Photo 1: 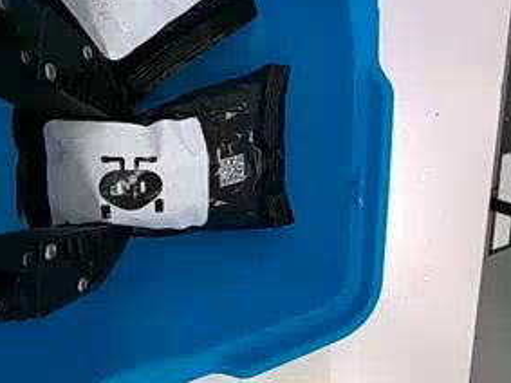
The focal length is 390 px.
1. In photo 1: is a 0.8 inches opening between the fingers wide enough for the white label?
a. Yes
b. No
b
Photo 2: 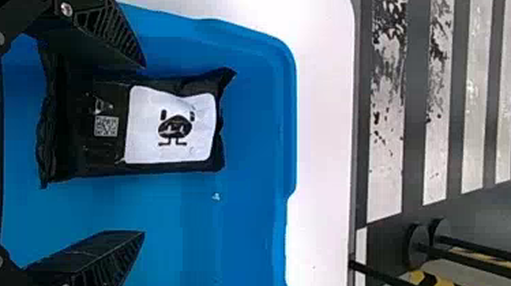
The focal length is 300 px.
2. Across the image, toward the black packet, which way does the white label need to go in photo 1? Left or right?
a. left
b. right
b
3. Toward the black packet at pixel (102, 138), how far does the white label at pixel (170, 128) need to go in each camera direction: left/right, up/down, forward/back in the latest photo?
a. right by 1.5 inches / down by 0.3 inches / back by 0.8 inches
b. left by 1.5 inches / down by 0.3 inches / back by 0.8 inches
b
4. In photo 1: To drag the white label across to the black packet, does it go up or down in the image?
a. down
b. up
b
